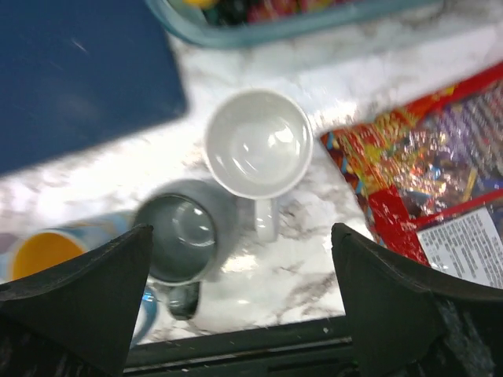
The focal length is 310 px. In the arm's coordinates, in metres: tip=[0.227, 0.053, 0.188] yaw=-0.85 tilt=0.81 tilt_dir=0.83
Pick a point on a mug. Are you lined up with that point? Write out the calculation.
Mug: pixel (259, 133)
Spot straight below the gripper: (261, 205)
Offset right in the image ~ -0.002 m
Offset up in the image ~ 0.059 m
Image right, in the arm's axes = (cos(yaw), sin(yaw)) = (cos(-0.85), sin(-0.85)) = (0.660, -0.751)
Image up, in the arm's axes = (-sin(yaw), cos(yaw)) = (0.751, 0.660)
Move = offset right * image right + offset up * image up = -0.002 * (0.660, -0.751) + 0.059 * (0.751, 0.660) = (0.043, 0.040) m
New position = tip + move = (0.227, 0.053) + (0.043, 0.040) = (0.270, 0.093) m
Length of the move = sqrt(0.043**2 + 0.040**2) = 0.059 m
Lined up (within 0.02 m)? 0.059 >= 0.02, so no
